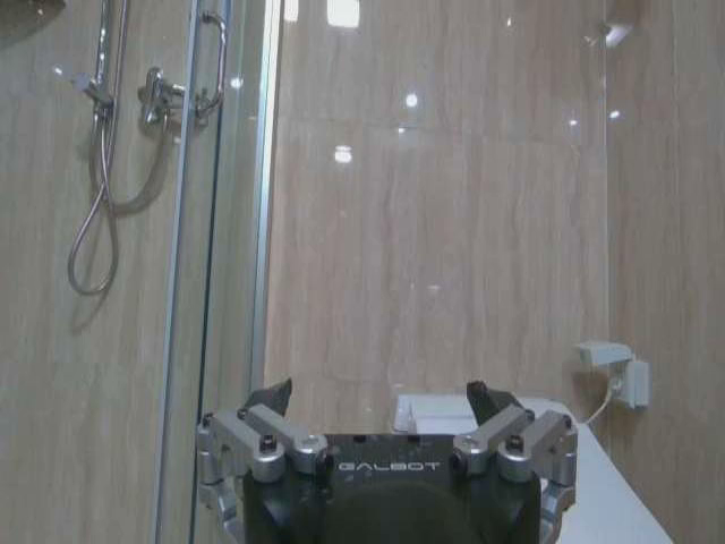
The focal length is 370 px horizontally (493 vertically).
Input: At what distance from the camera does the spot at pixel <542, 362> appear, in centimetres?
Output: 94.1
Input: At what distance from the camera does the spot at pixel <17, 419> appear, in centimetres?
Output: 83.5
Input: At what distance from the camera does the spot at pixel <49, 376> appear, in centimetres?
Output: 85.4
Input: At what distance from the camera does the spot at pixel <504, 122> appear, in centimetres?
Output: 103.5
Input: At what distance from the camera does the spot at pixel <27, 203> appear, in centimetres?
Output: 91.3
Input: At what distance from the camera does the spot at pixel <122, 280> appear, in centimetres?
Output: 92.2
